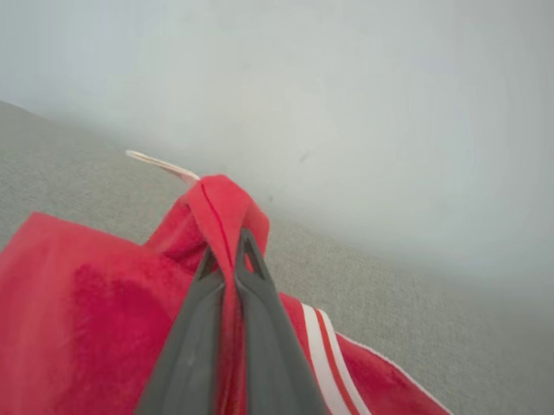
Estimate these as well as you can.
Can you tell if point (x=383, y=341) is closer to the camera than point (x=92, y=118)? Return a boolean. Answer: true
Is the separation between point (x=248, y=128) and the camera under 20 cm? Return a boolean. Answer: false
For this image, determine the depth of point (x=370, y=85). Answer: approximately 33.1 cm
What depth does the camera see point (x=526, y=248) at? Answer: approximately 36.0 cm
Along the viewing direction, how far away is point (x=355, y=126)? Answer: approximately 35.7 cm
How far from the camera would you say point (x=489, y=226) is? Answer: approximately 36.3 cm
